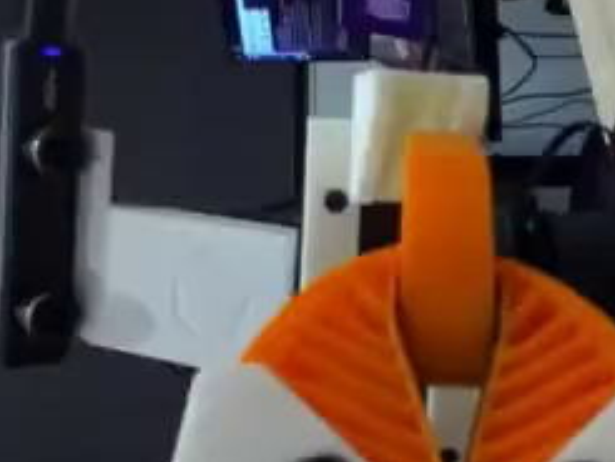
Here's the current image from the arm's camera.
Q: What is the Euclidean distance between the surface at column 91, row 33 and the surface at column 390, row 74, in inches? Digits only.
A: 92.4
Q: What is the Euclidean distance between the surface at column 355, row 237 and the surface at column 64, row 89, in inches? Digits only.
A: 5.4
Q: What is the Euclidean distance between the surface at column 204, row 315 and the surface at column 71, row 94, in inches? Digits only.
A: 4.0
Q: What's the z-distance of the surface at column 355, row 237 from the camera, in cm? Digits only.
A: 31.2
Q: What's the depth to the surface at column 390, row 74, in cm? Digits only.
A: 29.9
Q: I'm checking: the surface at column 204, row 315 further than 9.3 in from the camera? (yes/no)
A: yes
